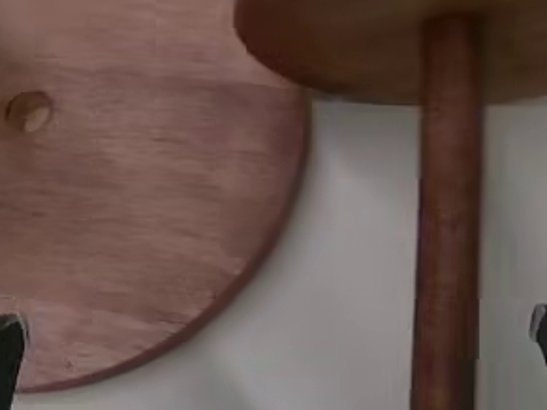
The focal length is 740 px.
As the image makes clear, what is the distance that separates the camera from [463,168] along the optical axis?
0.429 feet

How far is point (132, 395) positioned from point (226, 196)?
0.054 m

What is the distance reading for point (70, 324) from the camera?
17.1 centimetres

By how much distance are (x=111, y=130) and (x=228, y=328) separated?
0.059 m

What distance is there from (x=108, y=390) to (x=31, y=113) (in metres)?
0.076

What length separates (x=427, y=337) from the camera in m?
0.126

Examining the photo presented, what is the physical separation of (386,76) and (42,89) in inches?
3.60

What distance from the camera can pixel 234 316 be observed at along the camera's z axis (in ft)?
0.588

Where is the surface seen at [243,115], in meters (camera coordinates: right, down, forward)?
(-0.008, -0.022, 0.190)

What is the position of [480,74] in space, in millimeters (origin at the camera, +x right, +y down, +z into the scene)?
(36, -23, 138)

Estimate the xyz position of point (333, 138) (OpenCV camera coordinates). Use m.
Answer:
(0.015, -0.017, 0.196)

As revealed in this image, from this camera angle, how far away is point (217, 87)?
0.194 m

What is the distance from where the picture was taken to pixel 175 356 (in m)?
0.176

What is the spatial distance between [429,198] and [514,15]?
0.122 feet

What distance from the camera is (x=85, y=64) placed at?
0.199 meters

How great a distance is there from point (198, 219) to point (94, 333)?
0.122 ft

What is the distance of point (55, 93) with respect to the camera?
7.70 inches

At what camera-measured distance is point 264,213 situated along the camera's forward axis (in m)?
0.180
